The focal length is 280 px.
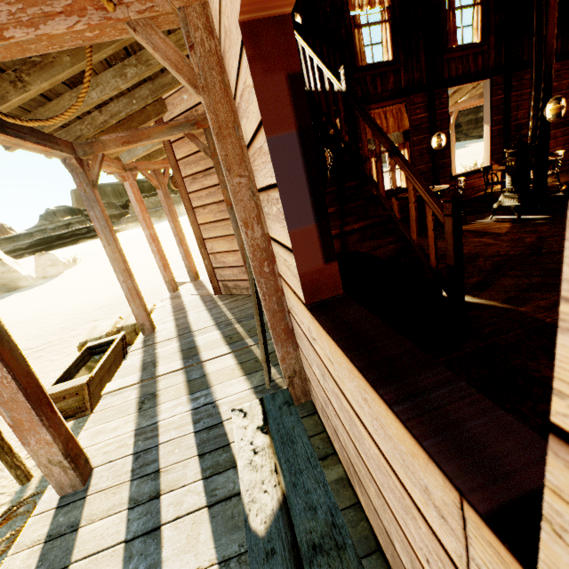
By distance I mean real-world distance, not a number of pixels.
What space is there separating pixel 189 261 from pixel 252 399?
5014mm

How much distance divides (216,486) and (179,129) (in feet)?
13.3

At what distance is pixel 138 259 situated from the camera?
1766cm

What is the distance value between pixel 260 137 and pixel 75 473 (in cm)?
253

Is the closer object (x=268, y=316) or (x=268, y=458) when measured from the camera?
(x=268, y=458)

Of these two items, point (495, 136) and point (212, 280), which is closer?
point (212, 280)

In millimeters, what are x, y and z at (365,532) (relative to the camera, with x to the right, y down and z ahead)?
(400, 1222, 1399)

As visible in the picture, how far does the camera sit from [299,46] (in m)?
4.21

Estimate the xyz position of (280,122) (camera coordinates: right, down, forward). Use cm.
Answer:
(-2, -65, 114)

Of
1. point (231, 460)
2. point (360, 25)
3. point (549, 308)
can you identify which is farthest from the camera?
point (360, 25)

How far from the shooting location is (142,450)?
225cm

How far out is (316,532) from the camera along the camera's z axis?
1.07 meters

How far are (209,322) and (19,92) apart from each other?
3134 millimetres

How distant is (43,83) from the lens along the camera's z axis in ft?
7.75

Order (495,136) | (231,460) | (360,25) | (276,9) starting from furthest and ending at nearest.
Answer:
(495,136) > (360,25) > (231,460) > (276,9)

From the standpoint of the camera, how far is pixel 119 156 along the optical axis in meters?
5.51

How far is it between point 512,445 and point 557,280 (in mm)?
3630

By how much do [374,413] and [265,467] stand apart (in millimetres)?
805

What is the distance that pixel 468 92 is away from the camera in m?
9.44

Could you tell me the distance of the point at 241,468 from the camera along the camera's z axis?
1390mm

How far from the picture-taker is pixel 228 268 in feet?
16.7

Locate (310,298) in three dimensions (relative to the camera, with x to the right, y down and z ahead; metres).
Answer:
(0.13, 0.07, 1.38)

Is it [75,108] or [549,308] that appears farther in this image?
[549,308]
